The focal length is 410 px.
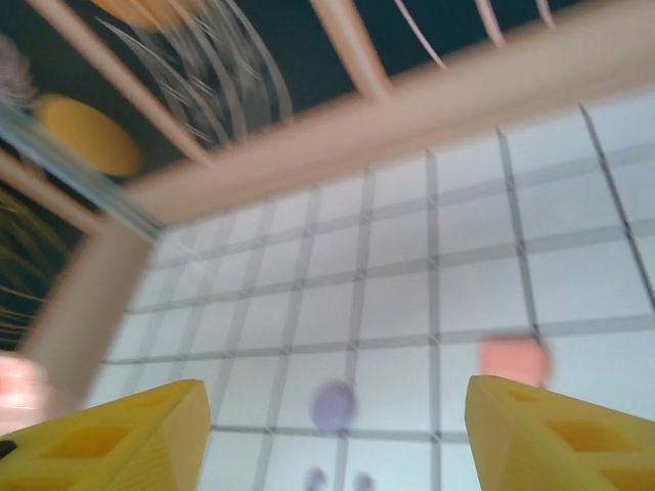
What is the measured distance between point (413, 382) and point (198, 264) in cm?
47.5

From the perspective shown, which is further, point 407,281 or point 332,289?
point 332,289

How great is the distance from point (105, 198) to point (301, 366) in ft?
1.973

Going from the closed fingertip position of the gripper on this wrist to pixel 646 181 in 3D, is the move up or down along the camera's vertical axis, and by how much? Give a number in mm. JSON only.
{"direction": "up", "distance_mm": 106}

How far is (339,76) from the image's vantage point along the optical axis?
565mm

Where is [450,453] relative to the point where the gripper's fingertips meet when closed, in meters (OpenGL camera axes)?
(0.112, -0.154, -0.278)

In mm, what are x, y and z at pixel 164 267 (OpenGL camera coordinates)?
(-323, -35, -800)

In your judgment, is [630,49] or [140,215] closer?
[630,49]

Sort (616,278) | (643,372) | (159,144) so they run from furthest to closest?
(159,144), (616,278), (643,372)

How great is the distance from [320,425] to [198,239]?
1.560ft

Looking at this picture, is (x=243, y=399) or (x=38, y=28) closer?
(x=243, y=399)

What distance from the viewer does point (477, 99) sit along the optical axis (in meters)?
0.562

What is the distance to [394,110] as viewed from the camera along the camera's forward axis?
1.962 feet

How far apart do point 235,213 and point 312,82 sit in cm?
30.5

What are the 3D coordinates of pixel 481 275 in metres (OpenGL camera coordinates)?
(0.174, -0.029, -0.455)

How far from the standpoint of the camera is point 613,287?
38.0 centimetres

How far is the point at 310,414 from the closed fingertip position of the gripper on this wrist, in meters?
0.403

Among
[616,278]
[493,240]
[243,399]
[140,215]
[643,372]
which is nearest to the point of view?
[643,372]

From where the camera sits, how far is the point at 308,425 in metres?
0.458

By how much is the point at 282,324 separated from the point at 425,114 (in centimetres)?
36.8

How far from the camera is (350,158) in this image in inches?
26.89

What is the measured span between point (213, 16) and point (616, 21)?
485 millimetres

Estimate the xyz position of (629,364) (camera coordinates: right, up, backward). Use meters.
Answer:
(0.258, -0.098, -0.341)

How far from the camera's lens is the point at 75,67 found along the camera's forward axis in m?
0.614

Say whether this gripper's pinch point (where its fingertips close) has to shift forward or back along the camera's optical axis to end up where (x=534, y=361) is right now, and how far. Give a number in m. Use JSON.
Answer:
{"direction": "forward", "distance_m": 0.267}

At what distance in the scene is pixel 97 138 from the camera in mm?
737

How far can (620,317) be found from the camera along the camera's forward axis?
1.191 ft
